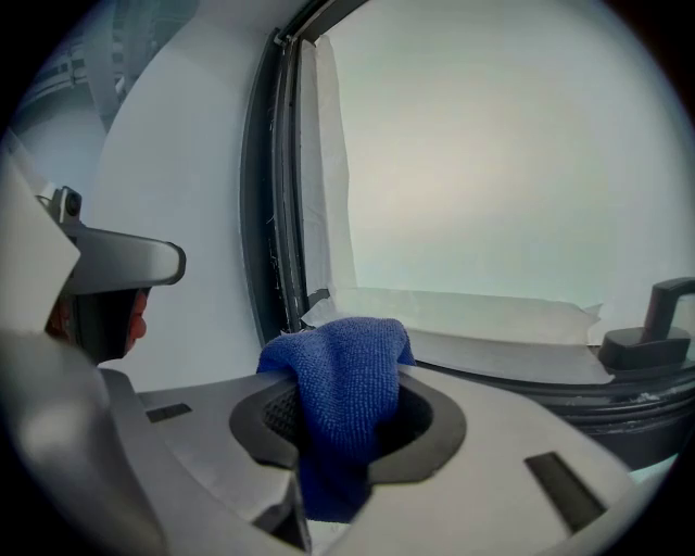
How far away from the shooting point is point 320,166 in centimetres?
24.8

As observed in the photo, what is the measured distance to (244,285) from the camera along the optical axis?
250mm

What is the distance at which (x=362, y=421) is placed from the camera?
61 millimetres

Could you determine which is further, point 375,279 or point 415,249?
point 375,279

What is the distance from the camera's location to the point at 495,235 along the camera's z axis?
11.7 centimetres

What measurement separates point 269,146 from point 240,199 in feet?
0.325

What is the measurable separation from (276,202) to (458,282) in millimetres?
248

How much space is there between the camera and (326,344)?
82mm

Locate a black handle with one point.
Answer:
(652, 327)

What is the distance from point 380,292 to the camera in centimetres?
21.3

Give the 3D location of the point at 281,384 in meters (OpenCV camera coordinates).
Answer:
(-0.032, 0.052, 0.069)

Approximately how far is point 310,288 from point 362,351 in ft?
0.585

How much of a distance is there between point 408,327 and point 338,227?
0.174 m

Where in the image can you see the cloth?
(342,379)

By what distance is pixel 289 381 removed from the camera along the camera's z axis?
0.072m

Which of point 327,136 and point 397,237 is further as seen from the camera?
point 327,136

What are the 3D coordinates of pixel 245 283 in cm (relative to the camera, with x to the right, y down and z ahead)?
(-17.2, 0.9, 25.0)

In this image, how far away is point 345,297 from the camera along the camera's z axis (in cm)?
25.5
